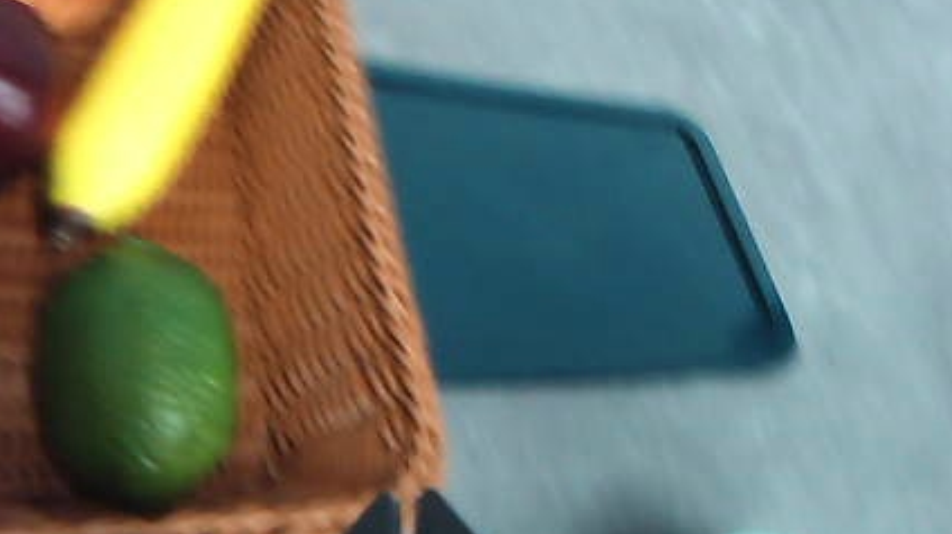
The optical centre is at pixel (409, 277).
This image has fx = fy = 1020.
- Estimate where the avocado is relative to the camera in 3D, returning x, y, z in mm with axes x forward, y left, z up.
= (279, 74, -26)
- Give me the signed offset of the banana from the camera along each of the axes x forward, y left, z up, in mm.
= (357, 80, 91)
